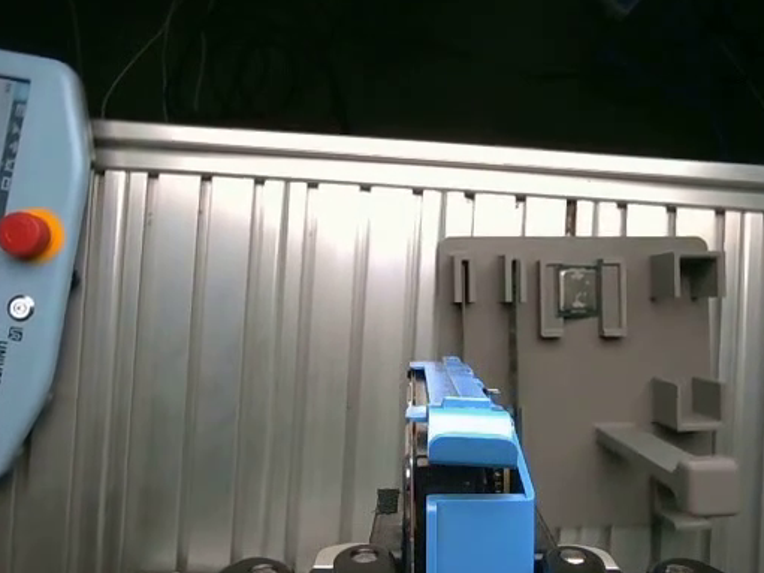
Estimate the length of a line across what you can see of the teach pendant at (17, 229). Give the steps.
Actual size ≈ 27.6 cm
Opposite edges: (17, 54), (17, 454)
Apparent size = 454 - 54 = 400 px
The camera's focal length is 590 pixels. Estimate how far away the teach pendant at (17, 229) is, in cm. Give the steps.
Distance from the camera = focal length * actual size / apparent size = 590 * 27.6 / 400 = 40.7 cm
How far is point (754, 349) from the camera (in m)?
0.461
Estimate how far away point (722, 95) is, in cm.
133.5
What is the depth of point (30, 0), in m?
1.264
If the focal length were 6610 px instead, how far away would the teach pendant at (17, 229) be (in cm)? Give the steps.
Distance from the camera = focal length * actual size / apparent size = 6610 * 27.6 / 400 = 456.1 cm
